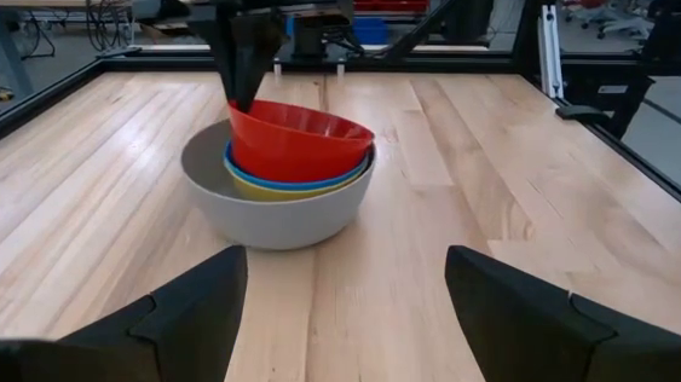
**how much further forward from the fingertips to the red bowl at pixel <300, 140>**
Around 7 in forward.

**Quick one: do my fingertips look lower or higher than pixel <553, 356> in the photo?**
In the photo, the fingertips appear higher than pixel <553, 356>.

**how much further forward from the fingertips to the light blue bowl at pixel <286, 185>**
Around 7 in forward.

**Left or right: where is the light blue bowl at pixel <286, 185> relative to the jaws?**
Left, no doubt.

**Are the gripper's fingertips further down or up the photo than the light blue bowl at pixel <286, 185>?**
In the photo, the gripper's fingertips appear further down.

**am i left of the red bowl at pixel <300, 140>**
No.

